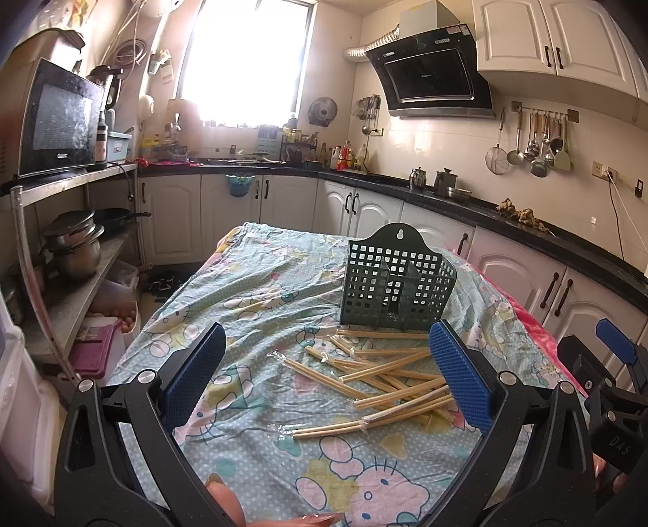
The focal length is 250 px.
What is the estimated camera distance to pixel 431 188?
1480 millimetres

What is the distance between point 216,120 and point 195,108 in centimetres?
22.6

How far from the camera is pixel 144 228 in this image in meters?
1.262

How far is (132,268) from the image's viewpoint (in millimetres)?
974

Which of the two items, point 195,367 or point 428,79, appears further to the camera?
point 428,79

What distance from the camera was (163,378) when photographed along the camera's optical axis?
0.062 metres

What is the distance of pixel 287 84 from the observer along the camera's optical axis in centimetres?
187.3

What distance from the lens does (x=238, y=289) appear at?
43.9 cm

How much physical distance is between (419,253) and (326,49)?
2491mm

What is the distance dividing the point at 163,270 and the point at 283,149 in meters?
1.386

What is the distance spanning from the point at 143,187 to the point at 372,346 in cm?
152.2

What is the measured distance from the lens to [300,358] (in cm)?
31.0

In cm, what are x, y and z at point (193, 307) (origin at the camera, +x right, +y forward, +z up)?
(-21.0, 35.9, -7.8)

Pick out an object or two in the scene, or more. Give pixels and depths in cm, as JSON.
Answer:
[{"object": "desk", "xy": [259, 284], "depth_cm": 47.5}, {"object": "green basket", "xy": [397, 284], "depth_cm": 37.8}]

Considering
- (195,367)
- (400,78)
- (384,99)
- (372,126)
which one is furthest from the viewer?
(372,126)

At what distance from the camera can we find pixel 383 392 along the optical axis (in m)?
0.269

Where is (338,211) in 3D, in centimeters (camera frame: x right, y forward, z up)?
(9.4, 158.1, 29.8)

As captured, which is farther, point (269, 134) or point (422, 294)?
point (269, 134)
